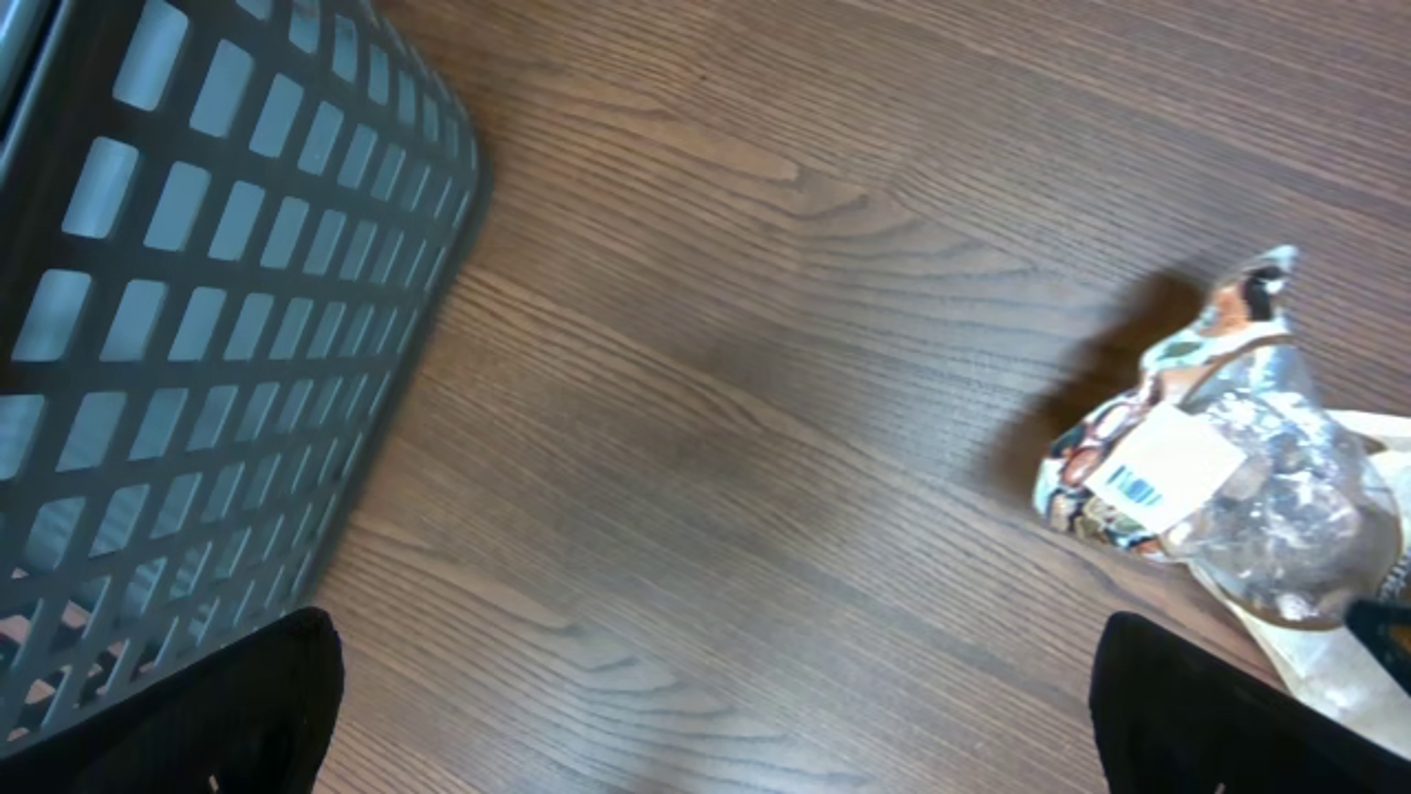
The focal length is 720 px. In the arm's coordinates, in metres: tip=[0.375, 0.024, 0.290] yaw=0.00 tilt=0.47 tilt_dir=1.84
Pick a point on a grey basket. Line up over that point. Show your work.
Grey basket: at (248, 184)
Spot straight below the gripper: (780, 459)
Gap right in the picture ≈ -0.172 m
Gap up in the picture ≈ 0.103 m
Picture right, in the arm's axes = (cos(yaw), sin(yaw)) = (cos(0.00), sin(0.00)) = (1.000, 0.000)
Picture up, in the arm's axes = (-sin(yaw), cos(yaw)) = (0.000, 1.000)
Move = gap right · picture right + gap up · picture up = -0.172 · (1.000, 0.000) + 0.103 · (0.000, 1.000) = (-0.172, 0.103) m
Target = tip + move = (0.375, 0.024) + (-0.172, 0.103) = (0.203, 0.127) m
Length of the move = √((-0.172)² + 0.103²) = 0.200 m
Already lined up (within 0.02 m)? 0.200 ≥ 0.02, so no
